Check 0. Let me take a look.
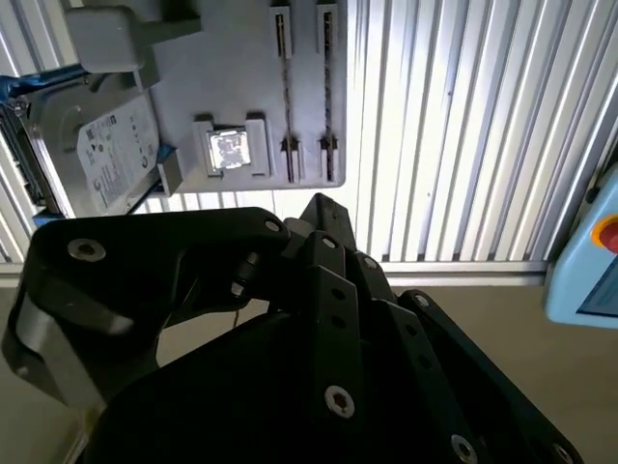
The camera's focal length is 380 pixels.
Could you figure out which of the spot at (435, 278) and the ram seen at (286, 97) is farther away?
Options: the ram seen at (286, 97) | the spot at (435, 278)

the spot at (435, 278)

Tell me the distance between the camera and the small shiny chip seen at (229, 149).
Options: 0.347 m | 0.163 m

0.347 m

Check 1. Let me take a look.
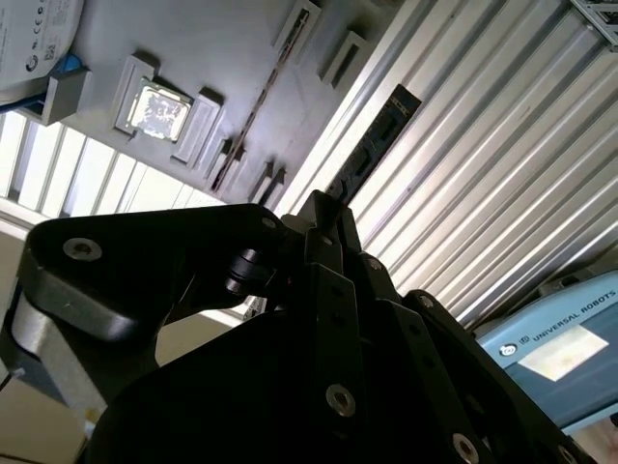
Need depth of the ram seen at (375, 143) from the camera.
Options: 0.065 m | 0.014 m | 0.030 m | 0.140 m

0.140 m

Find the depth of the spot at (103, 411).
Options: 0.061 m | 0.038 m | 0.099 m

0.061 m

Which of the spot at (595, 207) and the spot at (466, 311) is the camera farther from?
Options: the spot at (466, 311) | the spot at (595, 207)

the spot at (466, 311)

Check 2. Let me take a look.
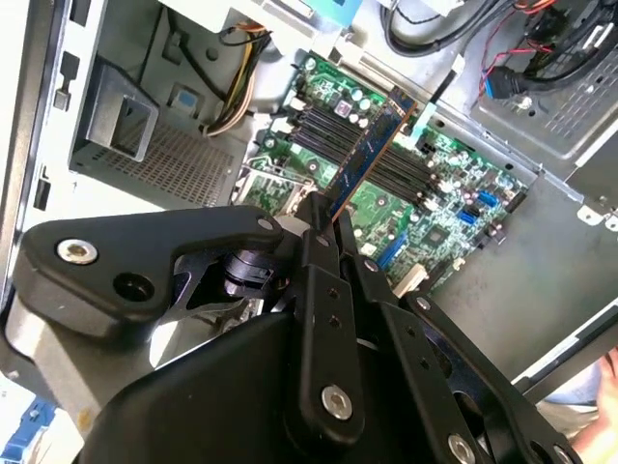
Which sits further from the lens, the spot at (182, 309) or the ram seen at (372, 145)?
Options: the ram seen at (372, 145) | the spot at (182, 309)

the ram seen at (372, 145)

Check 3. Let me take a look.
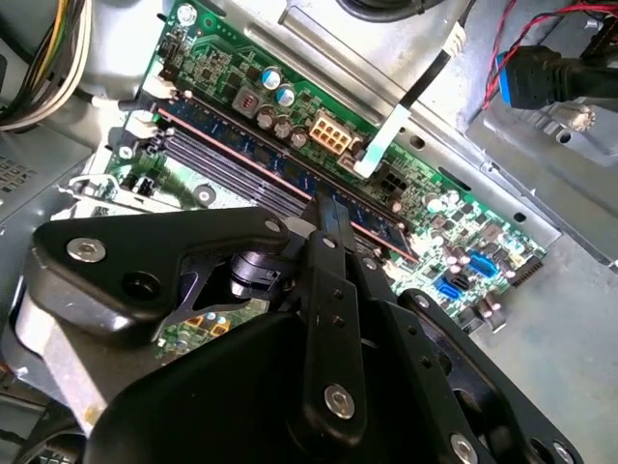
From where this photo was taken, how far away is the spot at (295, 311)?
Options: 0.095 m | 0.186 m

0.095 m

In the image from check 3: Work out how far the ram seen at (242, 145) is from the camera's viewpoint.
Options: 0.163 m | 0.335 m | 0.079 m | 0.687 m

0.163 m

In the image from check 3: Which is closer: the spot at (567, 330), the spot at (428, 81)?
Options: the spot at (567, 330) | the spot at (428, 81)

the spot at (428, 81)

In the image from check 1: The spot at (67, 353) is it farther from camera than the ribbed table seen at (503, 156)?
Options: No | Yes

No

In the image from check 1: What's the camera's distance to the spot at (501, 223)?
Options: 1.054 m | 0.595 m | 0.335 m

0.335 m

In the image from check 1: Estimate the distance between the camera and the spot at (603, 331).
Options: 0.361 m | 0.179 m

0.361 m

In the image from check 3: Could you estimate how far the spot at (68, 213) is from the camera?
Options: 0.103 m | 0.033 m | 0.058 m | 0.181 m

0.181 m

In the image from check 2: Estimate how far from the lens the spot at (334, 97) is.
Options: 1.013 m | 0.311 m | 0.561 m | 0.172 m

0.311 m

